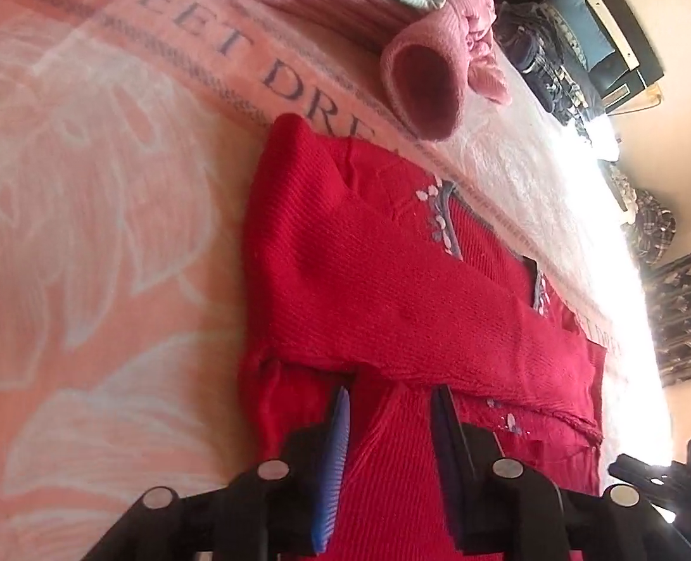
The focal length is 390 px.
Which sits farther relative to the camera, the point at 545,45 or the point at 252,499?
the point at 545,45

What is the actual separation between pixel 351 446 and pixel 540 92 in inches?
48.77

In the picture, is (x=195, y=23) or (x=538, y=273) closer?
(x=195, y=23)

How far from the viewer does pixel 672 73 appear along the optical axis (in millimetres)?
1230

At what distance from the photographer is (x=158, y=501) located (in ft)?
0.22

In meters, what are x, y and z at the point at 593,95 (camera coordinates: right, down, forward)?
(0.916, -0.721, 1.131)

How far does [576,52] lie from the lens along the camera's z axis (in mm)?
1132

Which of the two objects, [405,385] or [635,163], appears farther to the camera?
[635,163]

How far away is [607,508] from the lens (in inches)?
2.17

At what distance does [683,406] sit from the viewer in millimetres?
1725

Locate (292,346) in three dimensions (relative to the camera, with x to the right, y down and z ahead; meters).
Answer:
(-0.026, 0.031, 0.181)

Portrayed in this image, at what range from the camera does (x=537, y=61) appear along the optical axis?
37.99 inches

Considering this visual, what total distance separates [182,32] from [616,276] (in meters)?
1.00

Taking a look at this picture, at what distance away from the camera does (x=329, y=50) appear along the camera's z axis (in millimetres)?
330

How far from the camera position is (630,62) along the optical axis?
4.090 feet

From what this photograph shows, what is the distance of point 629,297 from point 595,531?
107.4 cm

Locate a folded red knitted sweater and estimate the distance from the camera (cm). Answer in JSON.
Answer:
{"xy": [410, 320], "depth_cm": 25.1}

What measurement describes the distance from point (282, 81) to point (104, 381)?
0.789 feet
